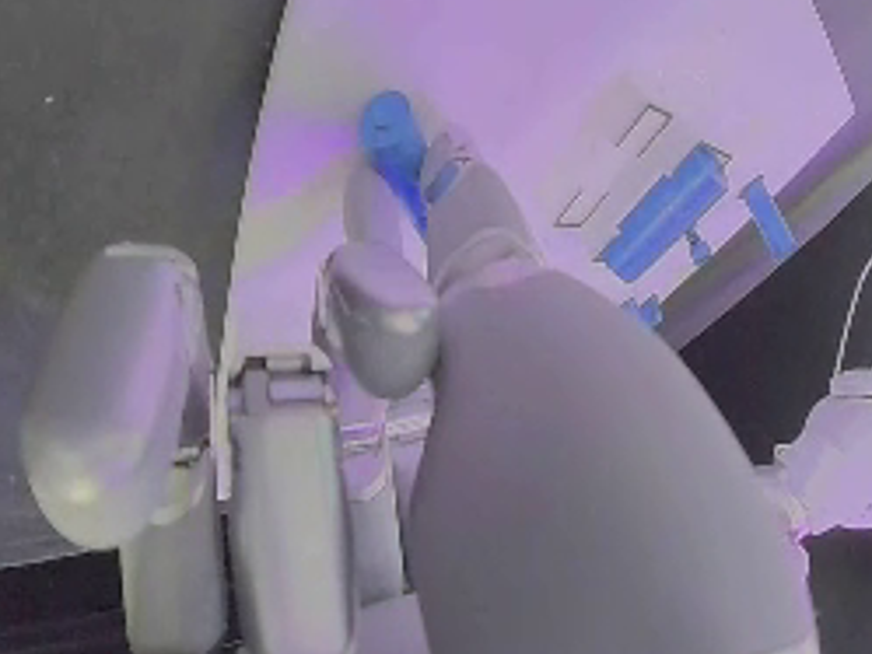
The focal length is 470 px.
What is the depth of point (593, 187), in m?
0.174
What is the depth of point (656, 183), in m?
0.181
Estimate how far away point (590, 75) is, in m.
0.141
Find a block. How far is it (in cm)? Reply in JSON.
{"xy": [667, 204], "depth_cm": 18.0}
